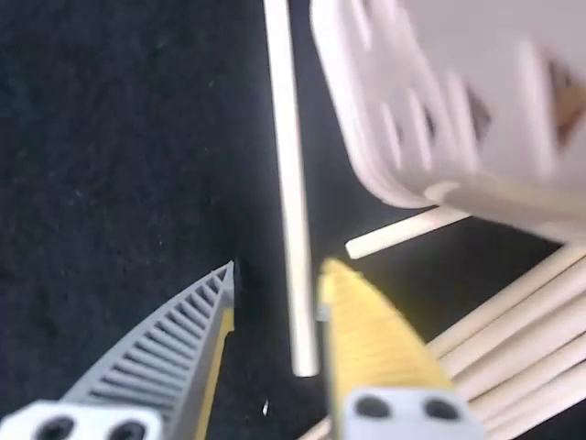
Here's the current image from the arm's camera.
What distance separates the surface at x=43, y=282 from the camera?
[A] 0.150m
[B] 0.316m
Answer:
A
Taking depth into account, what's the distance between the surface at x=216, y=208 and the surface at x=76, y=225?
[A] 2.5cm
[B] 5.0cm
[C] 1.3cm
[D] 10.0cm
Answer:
B
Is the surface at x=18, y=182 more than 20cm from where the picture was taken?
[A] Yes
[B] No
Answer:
B
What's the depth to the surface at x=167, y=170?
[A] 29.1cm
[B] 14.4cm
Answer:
B
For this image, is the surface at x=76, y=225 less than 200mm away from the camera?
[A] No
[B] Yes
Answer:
B
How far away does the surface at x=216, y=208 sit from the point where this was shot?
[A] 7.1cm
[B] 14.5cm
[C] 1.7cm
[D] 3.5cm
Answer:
B
